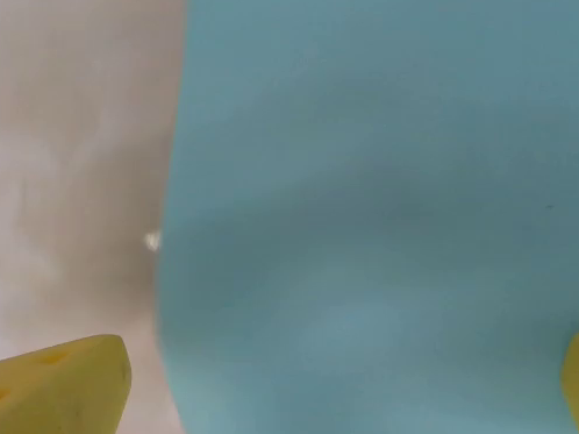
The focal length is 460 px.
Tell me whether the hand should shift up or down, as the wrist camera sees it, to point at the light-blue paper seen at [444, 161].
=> Up.
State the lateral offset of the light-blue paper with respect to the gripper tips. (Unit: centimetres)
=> 1.9 cm to the right.
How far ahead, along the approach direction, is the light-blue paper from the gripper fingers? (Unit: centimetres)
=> Roughly 1.5 cm.
